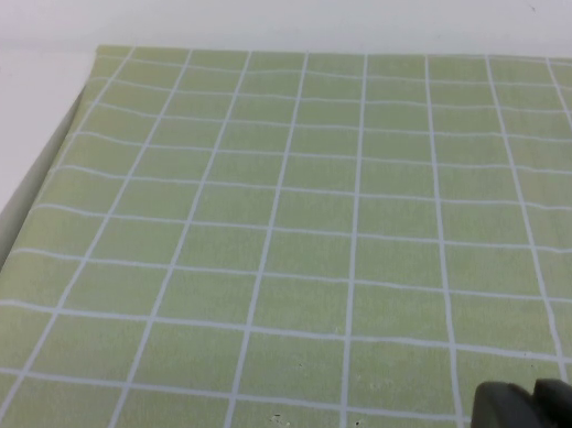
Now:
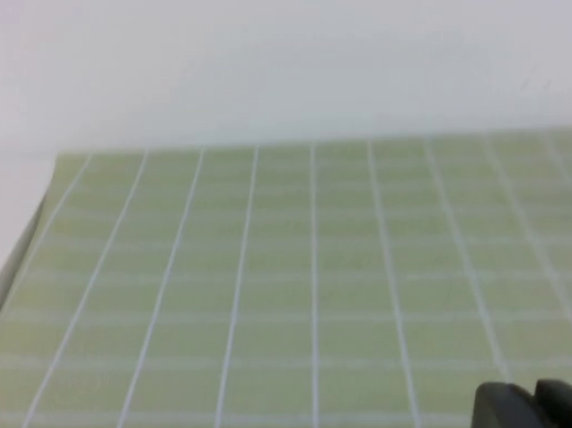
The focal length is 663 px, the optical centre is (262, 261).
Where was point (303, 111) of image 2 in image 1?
[359, 17]
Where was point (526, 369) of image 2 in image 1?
[571, 305]
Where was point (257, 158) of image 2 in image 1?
[306, 66]
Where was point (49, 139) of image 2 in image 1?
[89, 28]
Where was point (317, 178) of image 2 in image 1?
[368, 91]
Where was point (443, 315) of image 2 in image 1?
[490, 244]
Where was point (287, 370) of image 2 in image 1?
[321, 286]
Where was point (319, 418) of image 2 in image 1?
[351, 337]
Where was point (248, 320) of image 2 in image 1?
[285, 233]
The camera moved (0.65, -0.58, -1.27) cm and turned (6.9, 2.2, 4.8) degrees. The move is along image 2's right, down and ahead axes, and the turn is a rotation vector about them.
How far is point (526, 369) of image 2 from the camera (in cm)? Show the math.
Match in image 1: (571, 305)
Lens distortion: small
With the camera's turn undone = (571, 305) rotated by (-6.9, -2.2, -4.8) degrees = (550, 360)
Disparity in x = 550 - 526 = 24 px
Pixels from centre = 550 - 262 = 288 px
Depth = (focal length * move right - pixels from centre * move ahead) / disparity = (663 * 0.65 - 288 * (-1.27)) / 24 = (430.95 - (-365.76)) / 24 = 796.71 / 24 = 33.2 cm
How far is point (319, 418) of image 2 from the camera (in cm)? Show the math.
Match in image 1: (351, 337)
Lens distortion: small
With the camera's turn undone = (351, 337) rotated by (-6.9, -2.2, -4.8) degrees = (336, 412)
Disparity in x = 336 - 319 = 17 px
Pixels from centre = 336 - 262 = 74 px
Depth = (focal length * move right - pixels from centre * move ahead) / disparity = (663 * 0.65 - 74 * (-1.27)) / 17 = (430.95 - (-93.98)) / 17 = 524.93 / 17 = 30.9 cm
